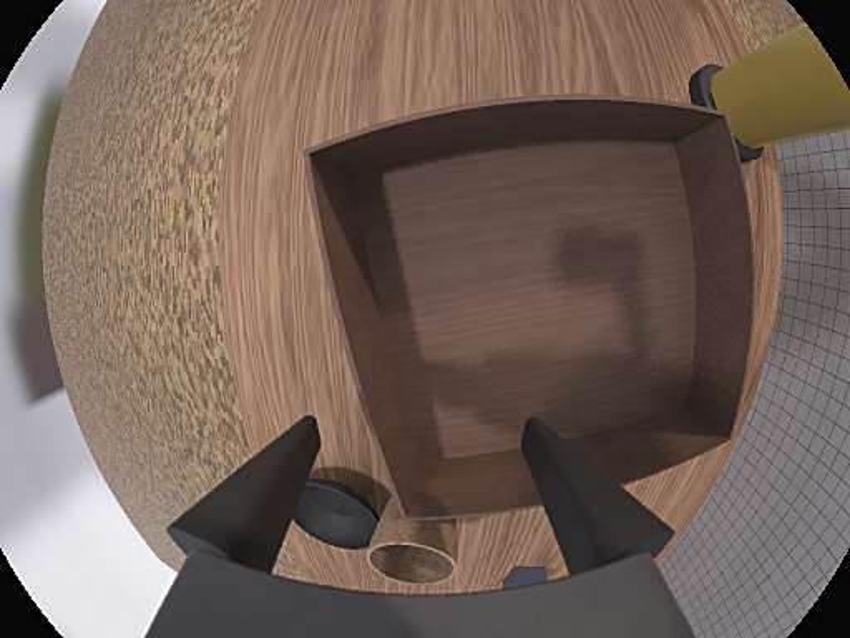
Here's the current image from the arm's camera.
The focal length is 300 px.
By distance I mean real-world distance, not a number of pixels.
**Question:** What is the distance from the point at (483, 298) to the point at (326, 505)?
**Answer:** 24.5 centimetres

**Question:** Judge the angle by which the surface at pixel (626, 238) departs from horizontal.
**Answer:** 0°

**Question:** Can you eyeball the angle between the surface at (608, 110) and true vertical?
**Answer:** 0°

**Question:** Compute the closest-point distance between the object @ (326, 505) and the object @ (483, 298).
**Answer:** 4.9 centimetres

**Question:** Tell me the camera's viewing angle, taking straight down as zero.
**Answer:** 15°

